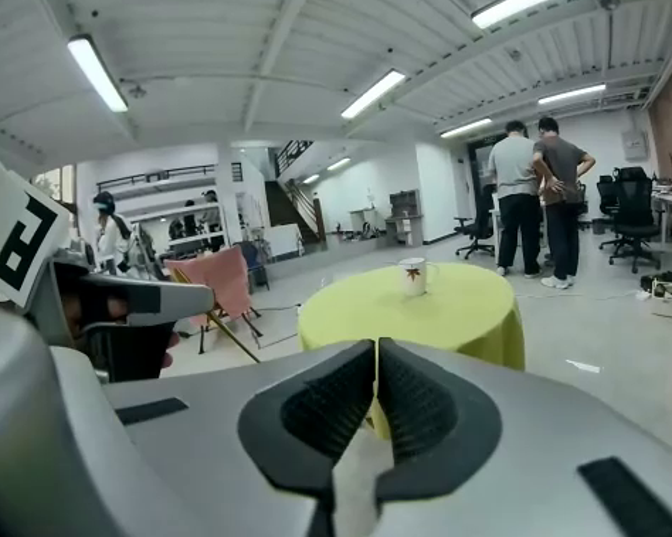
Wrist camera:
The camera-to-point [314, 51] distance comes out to 194 centimeters.
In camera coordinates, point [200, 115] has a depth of 304 centimeters.
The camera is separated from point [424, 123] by 452 centimeters.
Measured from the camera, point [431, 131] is 466 centimeters away.
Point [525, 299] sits 168 centimeters from the camera.
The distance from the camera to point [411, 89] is 263 centimeters.
